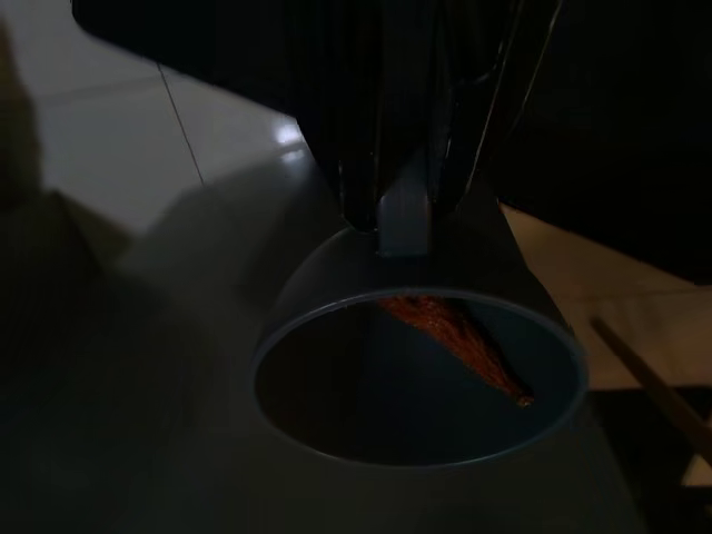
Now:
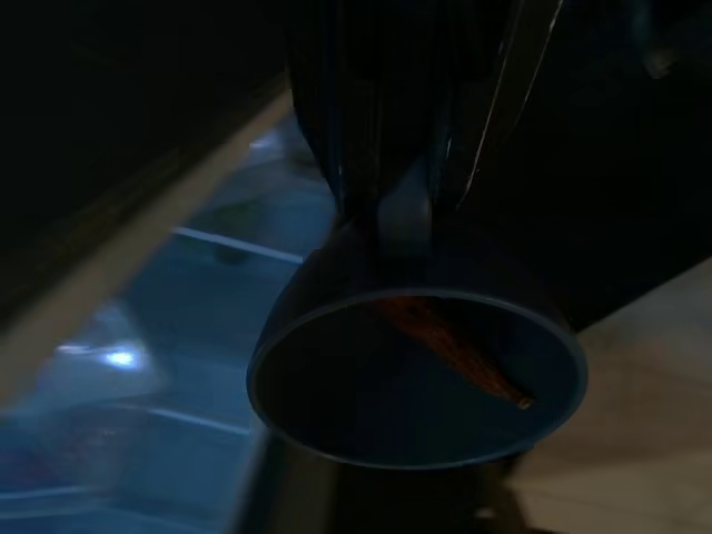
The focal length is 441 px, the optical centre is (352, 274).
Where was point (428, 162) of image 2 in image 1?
on the gripper
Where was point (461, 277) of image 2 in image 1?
on the gripper
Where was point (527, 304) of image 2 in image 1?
on the gripper
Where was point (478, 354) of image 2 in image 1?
moved
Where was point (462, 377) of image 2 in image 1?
moved
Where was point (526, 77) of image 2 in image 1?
on the gripper
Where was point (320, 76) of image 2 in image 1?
on the gripper
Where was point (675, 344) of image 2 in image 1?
out of view
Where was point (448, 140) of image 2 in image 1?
on the gripper
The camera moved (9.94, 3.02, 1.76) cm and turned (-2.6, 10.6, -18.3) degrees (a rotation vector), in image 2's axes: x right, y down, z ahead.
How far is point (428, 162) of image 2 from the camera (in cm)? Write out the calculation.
In image 1: it moves with the camera, so can't triangulate
Depth by eye ~ 7.7 cm
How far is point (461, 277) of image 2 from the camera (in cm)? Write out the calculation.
In image 1: it moves with the camera, so can't triangulate
Depth by eye ~ 7.9 cm
